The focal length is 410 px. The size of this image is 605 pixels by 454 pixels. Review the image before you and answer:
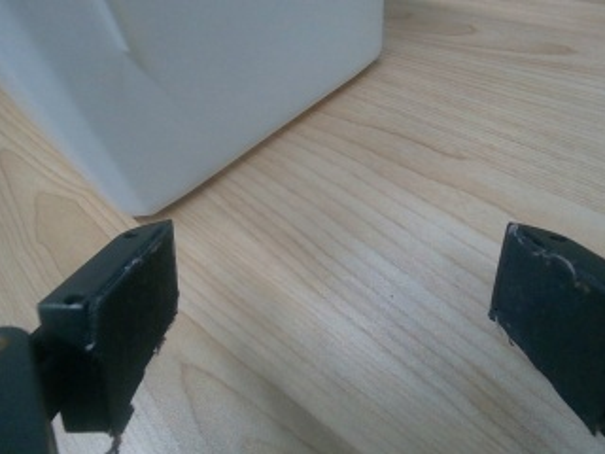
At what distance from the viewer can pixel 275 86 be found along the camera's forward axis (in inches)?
6.74

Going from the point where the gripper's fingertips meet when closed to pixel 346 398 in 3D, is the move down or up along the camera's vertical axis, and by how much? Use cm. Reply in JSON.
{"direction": "down", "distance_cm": 3.9}

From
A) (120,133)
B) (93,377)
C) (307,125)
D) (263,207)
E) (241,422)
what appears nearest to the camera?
(93,377)

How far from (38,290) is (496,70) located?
0.734 ft

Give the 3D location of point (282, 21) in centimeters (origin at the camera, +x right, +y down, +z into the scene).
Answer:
(-0.8, -7.9, 15.7)

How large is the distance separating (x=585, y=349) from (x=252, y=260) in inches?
4.04

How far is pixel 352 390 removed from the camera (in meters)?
0.115

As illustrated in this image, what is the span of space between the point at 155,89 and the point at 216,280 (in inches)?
2.67

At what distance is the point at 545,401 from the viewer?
10.6cm

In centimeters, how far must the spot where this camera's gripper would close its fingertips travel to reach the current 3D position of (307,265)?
3.2

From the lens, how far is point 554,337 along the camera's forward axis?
0.258 ft

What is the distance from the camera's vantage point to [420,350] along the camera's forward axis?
0.119 metres

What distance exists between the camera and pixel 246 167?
18.1 cm

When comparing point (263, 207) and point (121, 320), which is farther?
point (263, 207)

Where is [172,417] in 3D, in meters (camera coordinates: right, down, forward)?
(-0.038, 0.055, 0.117)

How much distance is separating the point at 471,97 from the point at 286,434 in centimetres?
16.2

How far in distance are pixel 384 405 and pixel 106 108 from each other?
120mm

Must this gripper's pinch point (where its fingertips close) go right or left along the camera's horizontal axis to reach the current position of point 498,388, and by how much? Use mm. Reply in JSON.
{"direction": "right", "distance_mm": 46}

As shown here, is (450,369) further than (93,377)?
Yes

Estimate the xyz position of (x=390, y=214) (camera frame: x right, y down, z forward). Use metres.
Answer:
(0.032, -0.005, 0.153)

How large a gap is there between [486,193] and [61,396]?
0.143m

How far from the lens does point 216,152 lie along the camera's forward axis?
0.546ft

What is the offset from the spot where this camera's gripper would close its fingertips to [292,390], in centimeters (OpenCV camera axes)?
(-0.9, 3.8, 0.5)

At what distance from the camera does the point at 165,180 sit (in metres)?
0.157

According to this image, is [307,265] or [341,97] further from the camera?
[341,97]

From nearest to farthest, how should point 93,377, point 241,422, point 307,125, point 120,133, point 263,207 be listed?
point 93,377, point 241,422, point 120,133, point 263,207, point 307,125

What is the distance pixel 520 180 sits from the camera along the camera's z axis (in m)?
0.154
